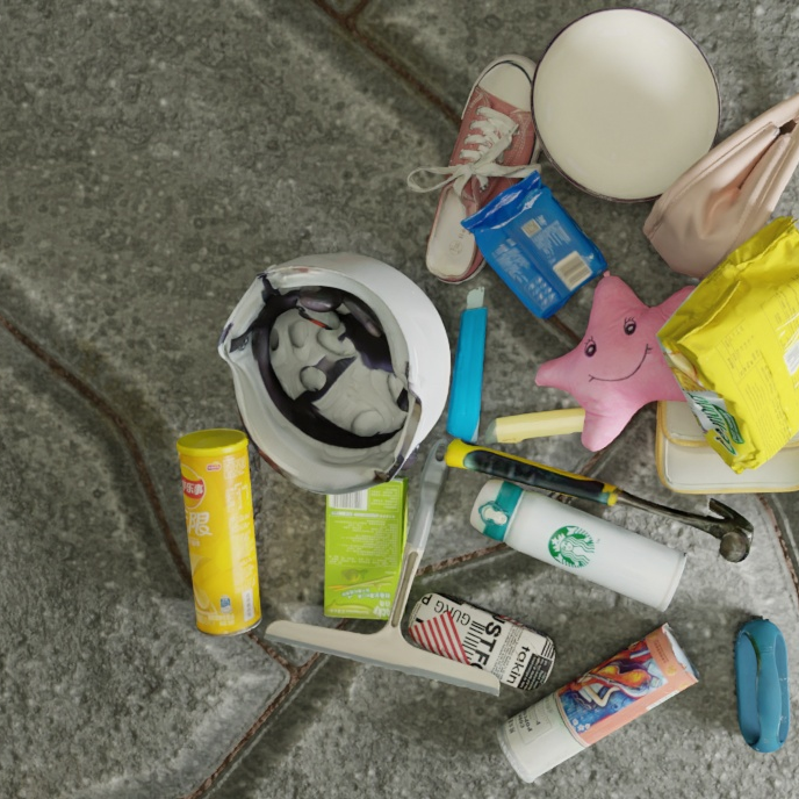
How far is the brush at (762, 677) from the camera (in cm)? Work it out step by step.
Opposite edges: (758, 617), (766, 753)
Actual size across the line of sight ≈ 14.2 cm
Size in the image = √((766 - 758)² + (753 - 617)²) = 136 px
Focal length ≈ 1070 px
Depth = focal length · actual size / size in the image = 1070 · 14.2 / 136 = 111.7 cm
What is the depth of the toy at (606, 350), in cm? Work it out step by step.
Opposite edges: (607, 272), (607, 445)
Actual size across the line of sight ≈ 17.6 cm
Size in the image = 445 - 272 = 173 px
Depth = focal length · actual size / size in the image = 1070 · 17.6 / 173 = 108.9 cm
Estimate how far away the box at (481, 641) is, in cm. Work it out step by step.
Opposite edges: (412, 609), (551, 671)
Actual size across the line of sight ≈ 16.3 cm
Size in the image = √((551 - 412)² + (671 - 609)²) = 152 px
Depth = focal length · actual size / size in the image = 1070 · 16.3 / 152 = 114.7 cm
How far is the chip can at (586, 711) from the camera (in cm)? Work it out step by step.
Opposite edges: (507, 757), (683, 651)
Actual size across the line of sight ≈ 21.9 cm
Size in the image = √((683 - 507)² + (757 - 651)²) = 205 px
Depth = focal length · actual size / size in the image = 1070 · 21.9 / 205 = 114.3 cm
